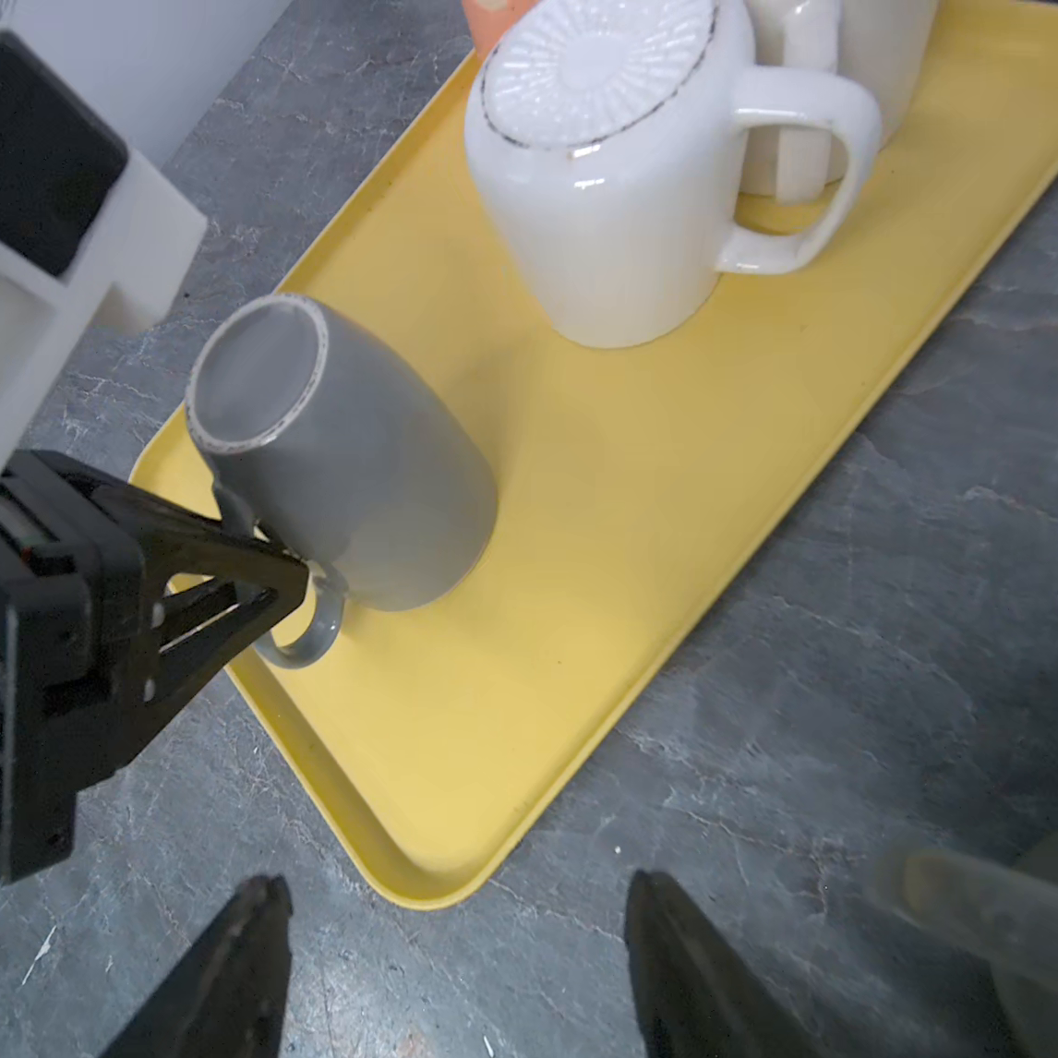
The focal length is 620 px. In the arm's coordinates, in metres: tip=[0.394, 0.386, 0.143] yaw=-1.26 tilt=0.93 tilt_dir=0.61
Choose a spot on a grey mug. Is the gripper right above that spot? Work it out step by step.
Grey mug: pixel (349, 460)
Spot straight below the gripper: (594, 867)
Gap right in the picture ~ -0.049 m
Gap up in the picture ~ 0.107 m
Picture right, in the arm's axes = (cos(yaw), sin(yaw)) = (cos(-1.26), sin(-1.26)) = (0.306, -0.952)
Picture up, in the arm's axes = (-sin(yaw), cos(yaw)) = (0.952, 0.306)
Move = gap right * picture right + gap up * picture up = -0.049 * (0.306, -0.952) + 0.107 * (0.952, 0.306) = (0.087, 0.079) m
Target = tip + move = (0.394, 0.386) + (0.087, 0.079) = (0.481, 0.465) m
Length of the move = sqrt(0.087**2 + 0.079**2) = 0.118 m
Lined up (within 0.02 m)? 0.118 >= 0.02, so no
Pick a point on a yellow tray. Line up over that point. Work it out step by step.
Yellow tray: pixel (646, 536)
Spot straight below the gripper: (594, 867)
Gap right in the picture ~ 0.031 m
Gap up in the picture ~ 0.103 m
Picture right, in the arm's axes = (cos(yaw), sin(yaw)) = (cos(-1.26), sin(-1.26)) = (0.306, -0.952)
Picture up, in the arm's axes = (-sin(yaw), cos(yaw)) = (0.952, 0.306)
Move = gap right * picture right + gap up * picture up = 0.031 * (0.306, -0.952) + 0.103 * (0.952, 0.306) = (0.108, 0.002) m
Target = tip + move = (0.394, 0.386) + (0.108, 0.002) = (0.502, 0.388) m
Length of the move = sqrt(0.108**2 + 0.002**2) = 0.108 m
Lined up before the move (within 0.02 m)? 0.108 >= 0.02, so no
